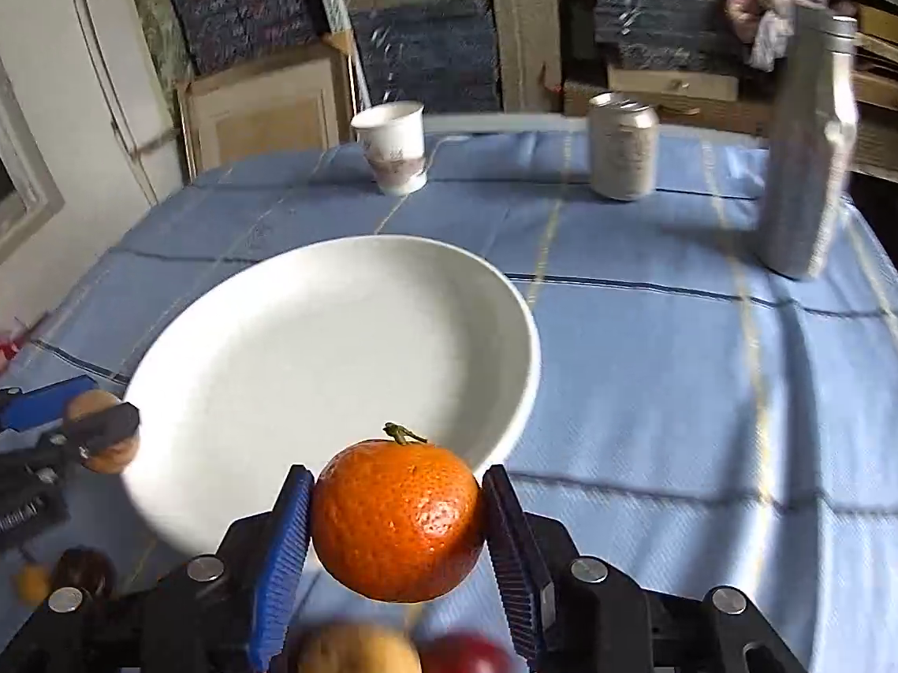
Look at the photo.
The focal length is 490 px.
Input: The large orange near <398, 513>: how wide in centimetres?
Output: 3.9 centimetres
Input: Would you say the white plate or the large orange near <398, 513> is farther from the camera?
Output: the white plate
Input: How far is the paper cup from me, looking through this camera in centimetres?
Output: 43.1 centimetres
